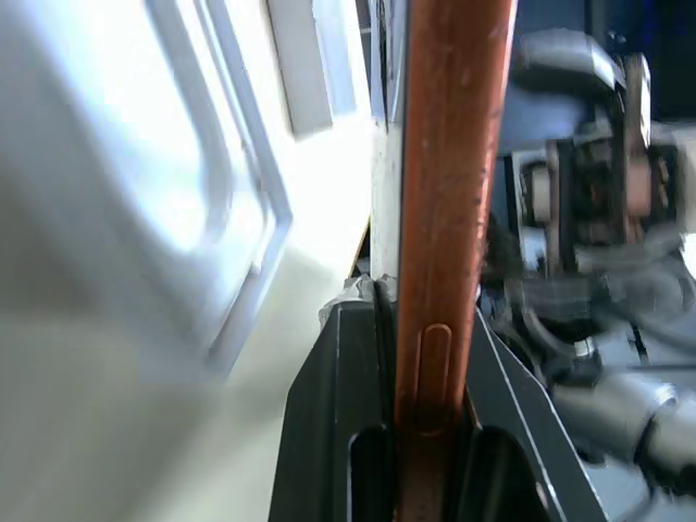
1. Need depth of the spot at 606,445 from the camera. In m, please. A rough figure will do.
0.31 meters
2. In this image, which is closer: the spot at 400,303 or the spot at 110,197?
the spot at 400,303
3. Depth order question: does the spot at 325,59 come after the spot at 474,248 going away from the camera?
yes
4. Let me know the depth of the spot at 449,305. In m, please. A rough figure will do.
0.06 meters
